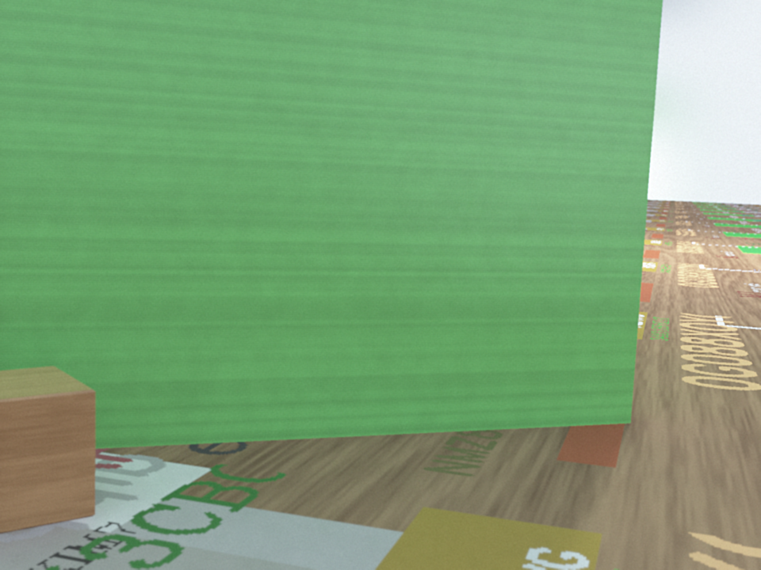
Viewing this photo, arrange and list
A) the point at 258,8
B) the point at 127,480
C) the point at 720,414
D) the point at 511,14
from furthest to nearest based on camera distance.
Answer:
the point at 720,414 > the point at 511,14 > the point at 258,8 > the point at 127,480

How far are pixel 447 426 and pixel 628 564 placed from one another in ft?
0.327

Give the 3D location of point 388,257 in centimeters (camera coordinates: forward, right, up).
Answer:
(27.4, 0.2, 0.8)

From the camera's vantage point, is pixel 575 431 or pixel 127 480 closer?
pixel 127 480

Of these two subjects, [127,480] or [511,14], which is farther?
[511,14]

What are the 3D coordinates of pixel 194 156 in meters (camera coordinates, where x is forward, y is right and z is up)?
(0.253, -0.051, 0.035)

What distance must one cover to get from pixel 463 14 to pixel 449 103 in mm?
26

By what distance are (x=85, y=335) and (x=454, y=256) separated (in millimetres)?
108

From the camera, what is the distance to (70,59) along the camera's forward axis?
241 mm

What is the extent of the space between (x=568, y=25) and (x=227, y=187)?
114mm

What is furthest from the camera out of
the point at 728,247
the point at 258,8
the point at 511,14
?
the point at 728,247

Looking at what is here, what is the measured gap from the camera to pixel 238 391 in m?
0.265

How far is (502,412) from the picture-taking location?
0.956 ft

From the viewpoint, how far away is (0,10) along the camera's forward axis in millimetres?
234

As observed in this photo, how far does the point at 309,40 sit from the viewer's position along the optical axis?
0.848 ft

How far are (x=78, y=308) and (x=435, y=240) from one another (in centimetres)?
10.3

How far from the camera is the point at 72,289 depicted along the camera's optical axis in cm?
24.8

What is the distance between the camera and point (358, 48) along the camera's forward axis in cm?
26.3

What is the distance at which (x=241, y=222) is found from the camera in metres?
0.259

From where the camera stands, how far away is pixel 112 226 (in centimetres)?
24.9

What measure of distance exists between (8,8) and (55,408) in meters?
0.106

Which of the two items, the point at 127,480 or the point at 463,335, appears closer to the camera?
the point at 127,480

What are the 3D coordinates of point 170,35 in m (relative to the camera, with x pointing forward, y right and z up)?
(0.247, -0.056, 0.066)
